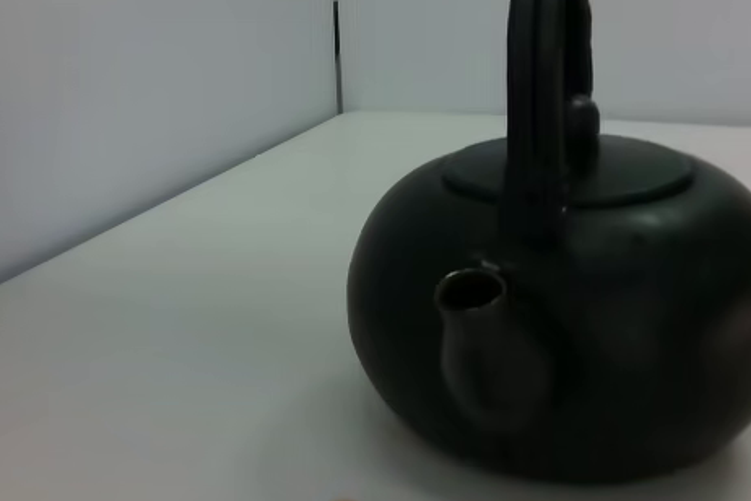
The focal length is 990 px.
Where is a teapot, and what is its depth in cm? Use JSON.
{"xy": [584, 316], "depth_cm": 26.5}
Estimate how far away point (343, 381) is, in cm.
37.8
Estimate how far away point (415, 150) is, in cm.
67.8
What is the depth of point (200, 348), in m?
0.41
